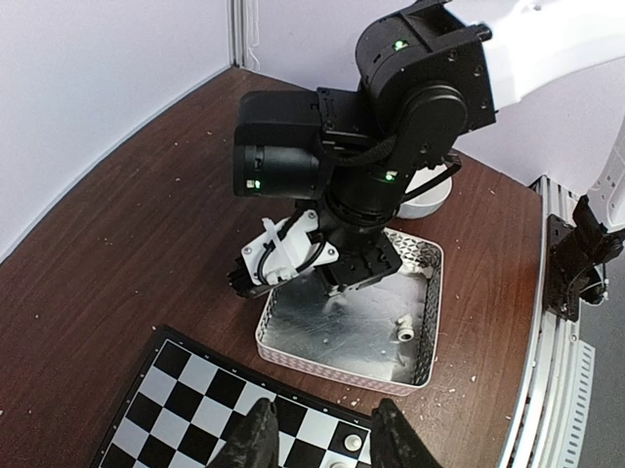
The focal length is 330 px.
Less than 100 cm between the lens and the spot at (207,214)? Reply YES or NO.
YES
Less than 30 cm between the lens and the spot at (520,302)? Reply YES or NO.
NO
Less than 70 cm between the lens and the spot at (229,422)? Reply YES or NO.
YES
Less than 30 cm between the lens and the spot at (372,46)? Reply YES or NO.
YES
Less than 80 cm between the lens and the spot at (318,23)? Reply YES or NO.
YES
